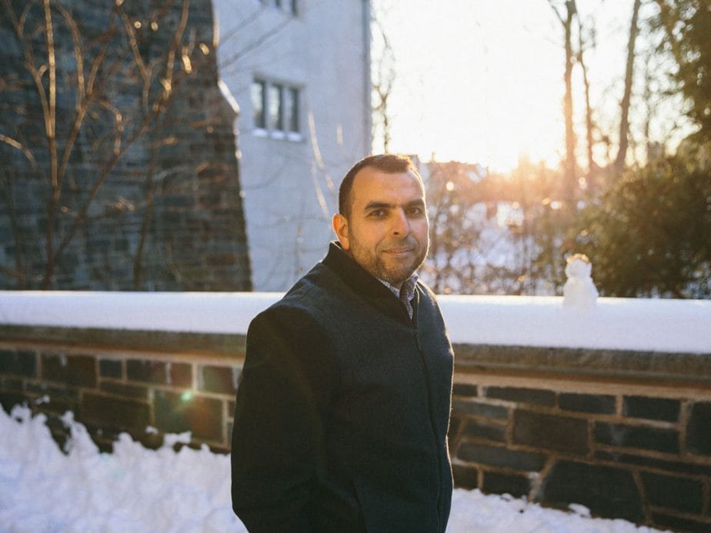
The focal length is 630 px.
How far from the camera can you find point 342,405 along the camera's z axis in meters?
1.48

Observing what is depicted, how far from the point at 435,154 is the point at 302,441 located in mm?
7241

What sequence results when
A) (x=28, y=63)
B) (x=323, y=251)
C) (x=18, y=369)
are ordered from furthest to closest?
(x=323, y=251) > (x=28, y=63) > (x=18, y=369)

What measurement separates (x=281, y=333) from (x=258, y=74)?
13.2 m

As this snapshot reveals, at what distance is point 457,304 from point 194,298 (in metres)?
1.46

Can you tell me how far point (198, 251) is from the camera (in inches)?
386

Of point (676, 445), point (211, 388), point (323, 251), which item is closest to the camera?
point (676, 445)

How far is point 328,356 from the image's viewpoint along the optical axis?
56.4 inches

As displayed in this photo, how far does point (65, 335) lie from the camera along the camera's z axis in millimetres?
3619

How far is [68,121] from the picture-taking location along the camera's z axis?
27.9 ft

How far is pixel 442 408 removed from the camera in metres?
1.71

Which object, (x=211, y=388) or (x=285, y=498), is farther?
(x=211, y=388)

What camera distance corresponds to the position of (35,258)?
8135 mm

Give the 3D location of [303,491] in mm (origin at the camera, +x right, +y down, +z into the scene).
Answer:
(-120, 522, 1466)

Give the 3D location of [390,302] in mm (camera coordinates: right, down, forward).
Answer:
(89, 91, 1599)

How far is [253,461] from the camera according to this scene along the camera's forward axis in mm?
1420

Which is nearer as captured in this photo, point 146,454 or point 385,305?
point 385,305

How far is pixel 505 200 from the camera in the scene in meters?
9.21

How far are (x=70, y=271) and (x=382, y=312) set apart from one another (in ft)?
25.9

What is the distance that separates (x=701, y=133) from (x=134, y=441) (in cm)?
421

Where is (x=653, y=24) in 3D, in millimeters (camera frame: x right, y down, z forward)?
(2171, -1765, 4600)

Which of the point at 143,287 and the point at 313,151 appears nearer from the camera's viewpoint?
the point at 143,287

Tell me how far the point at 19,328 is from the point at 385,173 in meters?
3.10
